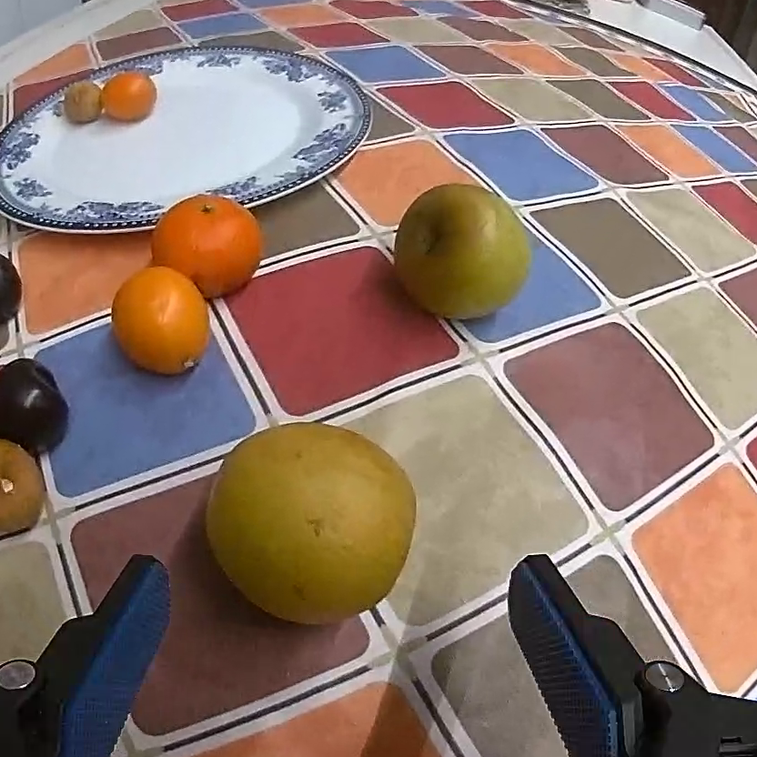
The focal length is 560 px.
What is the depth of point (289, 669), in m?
0.134
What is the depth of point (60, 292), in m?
0.205
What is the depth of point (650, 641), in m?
0.139
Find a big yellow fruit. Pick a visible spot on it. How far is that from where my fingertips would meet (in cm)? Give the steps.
Where the fingertips would meet: at (344, 564), depth: about 12.9 cm
Big yellow fruit: at (312, 521), depth: about 11.2 cm
Forward = object depth - fingertip depth = 11.2 - 12.9 = -1.7 cm
Right of the fingertips: about -0.7 cm
Down from the fingertips: about -1.4 cm
Total distance = sqrt(forward^2 + right^2 + down^2) = sqrt((-1.7)^2 + (-0.7)^2 + (-1.4)^2) = 2.3 cm
